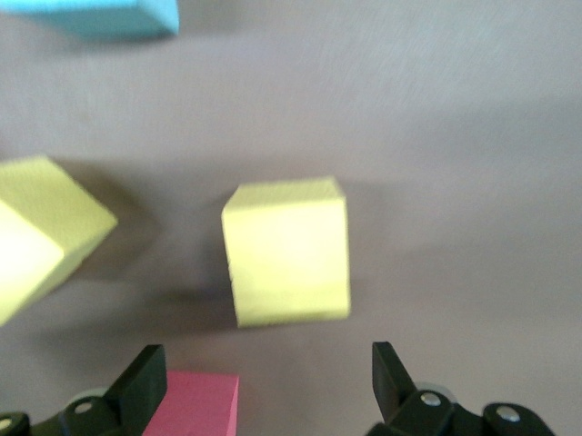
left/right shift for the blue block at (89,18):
3.2 in left
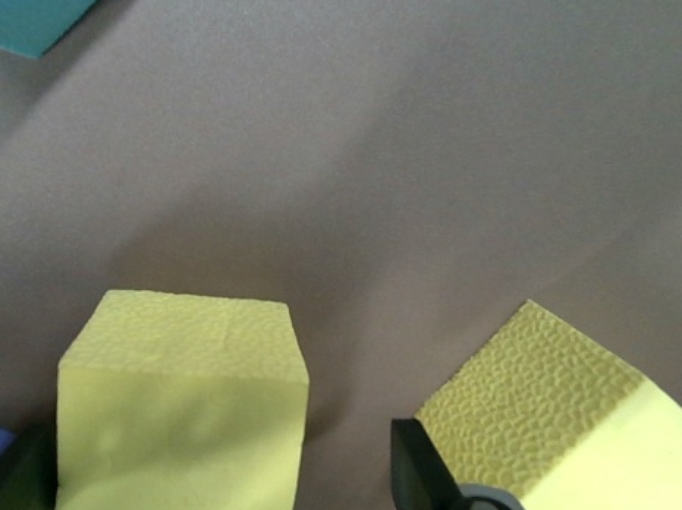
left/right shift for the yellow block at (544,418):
3.4 in right
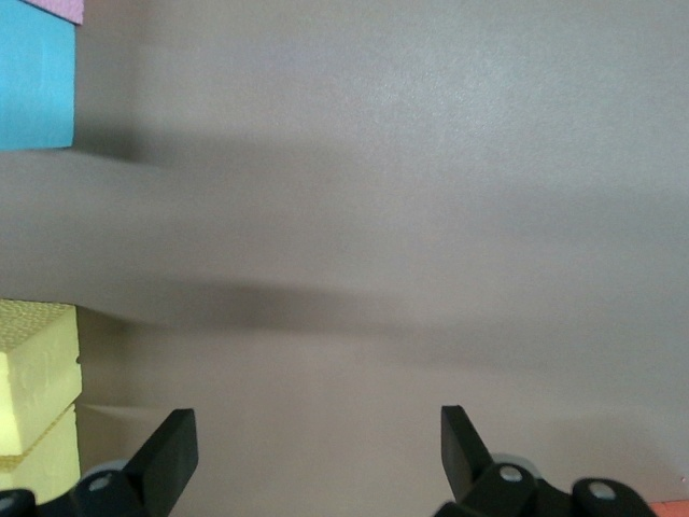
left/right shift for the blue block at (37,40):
5.0 in left
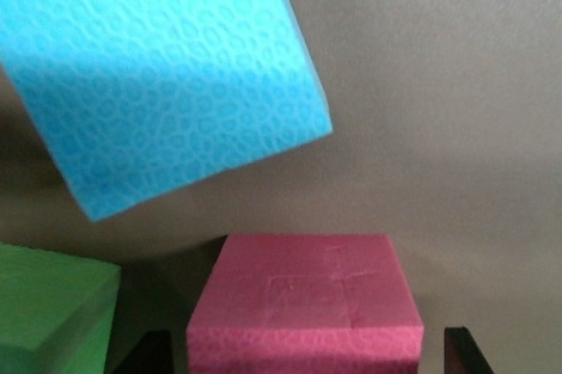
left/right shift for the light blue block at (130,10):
1.2 in left
